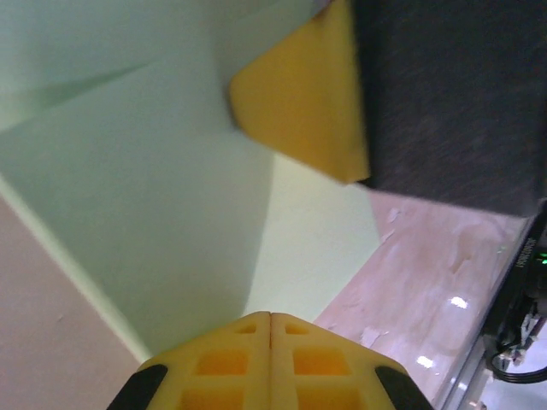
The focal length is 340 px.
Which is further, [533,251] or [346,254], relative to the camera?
[533,251]

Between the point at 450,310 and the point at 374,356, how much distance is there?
0.578 feet

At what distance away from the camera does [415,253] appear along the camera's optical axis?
0.170m

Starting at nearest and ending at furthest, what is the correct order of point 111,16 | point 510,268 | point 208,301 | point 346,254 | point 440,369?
point 111,16 → point 208,301 → point 346,254 → point 440,369 → point 510,268

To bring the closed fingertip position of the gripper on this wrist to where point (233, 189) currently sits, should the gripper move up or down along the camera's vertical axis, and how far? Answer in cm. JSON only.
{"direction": "up", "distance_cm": 3.9}

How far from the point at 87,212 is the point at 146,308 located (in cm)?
2.7

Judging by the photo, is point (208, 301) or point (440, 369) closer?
point (208, 301)

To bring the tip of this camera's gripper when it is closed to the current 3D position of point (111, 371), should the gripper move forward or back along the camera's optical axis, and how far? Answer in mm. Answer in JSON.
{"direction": "back", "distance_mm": 17}

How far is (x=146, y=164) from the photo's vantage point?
76mm

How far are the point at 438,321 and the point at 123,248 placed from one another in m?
0.196

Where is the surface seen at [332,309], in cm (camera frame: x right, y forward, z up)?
(2.5, 12.9, -3.9)

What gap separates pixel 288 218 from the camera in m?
0.108

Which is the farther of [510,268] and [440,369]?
[510,268]

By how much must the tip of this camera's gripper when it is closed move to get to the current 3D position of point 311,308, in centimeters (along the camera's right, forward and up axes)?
(1.5, 2.7, -0.2)

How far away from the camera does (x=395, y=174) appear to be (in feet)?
0.210

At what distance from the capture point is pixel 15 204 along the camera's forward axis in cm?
6.1

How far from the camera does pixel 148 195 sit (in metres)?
0.077

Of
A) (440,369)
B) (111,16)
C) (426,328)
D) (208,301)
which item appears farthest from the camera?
(440,369)

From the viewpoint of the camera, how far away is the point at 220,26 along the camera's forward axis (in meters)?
0.084

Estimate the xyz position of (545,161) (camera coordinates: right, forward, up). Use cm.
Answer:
(4.9, 5.9, 0.8)

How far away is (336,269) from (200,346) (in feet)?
0.226

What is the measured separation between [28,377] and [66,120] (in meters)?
0.051

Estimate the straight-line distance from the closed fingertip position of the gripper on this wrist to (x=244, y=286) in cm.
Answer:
1.5

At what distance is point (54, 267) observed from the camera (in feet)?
0.218

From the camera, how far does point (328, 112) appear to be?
6.2cm

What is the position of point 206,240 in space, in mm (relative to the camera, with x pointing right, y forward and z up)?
(-16, 89, -9)
